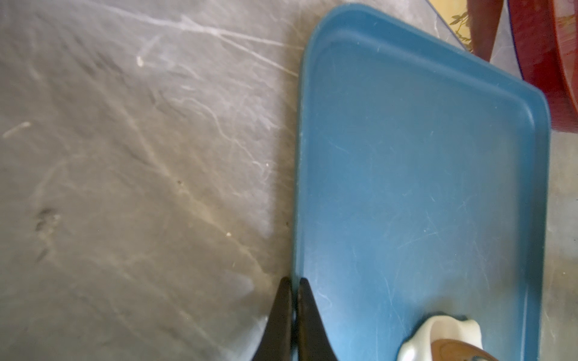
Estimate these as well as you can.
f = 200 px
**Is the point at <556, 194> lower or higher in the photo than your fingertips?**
higher

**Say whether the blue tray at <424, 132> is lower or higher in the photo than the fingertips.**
higher

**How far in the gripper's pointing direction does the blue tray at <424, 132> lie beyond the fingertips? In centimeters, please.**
approximately 6.7 centimeters

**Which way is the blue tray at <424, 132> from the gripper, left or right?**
right

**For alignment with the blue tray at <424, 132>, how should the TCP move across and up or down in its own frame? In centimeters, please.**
right by 8.7 centimeters, up by 5.2 centimeters

